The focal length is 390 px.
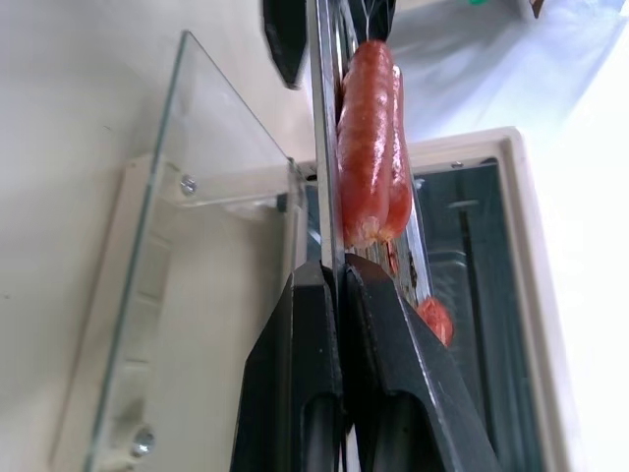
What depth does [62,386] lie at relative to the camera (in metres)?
0.137

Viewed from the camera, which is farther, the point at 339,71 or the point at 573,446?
the point at 573,446

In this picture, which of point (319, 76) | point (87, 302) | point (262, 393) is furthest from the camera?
point (87, 302)

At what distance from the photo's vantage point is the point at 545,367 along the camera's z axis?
8.01 inches

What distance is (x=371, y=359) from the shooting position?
0.199 ft

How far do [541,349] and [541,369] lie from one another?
1.0cm

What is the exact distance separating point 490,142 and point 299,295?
0.241 metres

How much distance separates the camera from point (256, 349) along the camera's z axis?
2.60 inches

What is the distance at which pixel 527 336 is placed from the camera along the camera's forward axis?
8.39 inches

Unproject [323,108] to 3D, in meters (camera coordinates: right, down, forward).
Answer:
(0.004, -0.034, 0.103)

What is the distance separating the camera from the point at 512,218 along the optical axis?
23.9 centimetres

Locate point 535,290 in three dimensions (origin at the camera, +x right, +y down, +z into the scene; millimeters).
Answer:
(128, 31, 218)

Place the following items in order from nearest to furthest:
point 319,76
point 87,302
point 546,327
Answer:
point 319,76 → point 87,302 → point 546,327

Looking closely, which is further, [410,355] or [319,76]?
[319,76]

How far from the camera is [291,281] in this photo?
8.0 centimetres

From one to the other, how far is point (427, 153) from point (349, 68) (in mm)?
164

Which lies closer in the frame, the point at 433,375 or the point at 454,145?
the point at 433,375

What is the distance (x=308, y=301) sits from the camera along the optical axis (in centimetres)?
7.0

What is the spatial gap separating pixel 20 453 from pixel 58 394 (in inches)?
0.74

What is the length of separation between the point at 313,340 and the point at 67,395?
12.2 cm

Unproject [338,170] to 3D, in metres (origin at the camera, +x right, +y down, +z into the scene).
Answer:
(0.008, -0.017, 0.101)

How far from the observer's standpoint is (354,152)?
0.338 feet

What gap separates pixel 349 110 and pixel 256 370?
0.082 meters
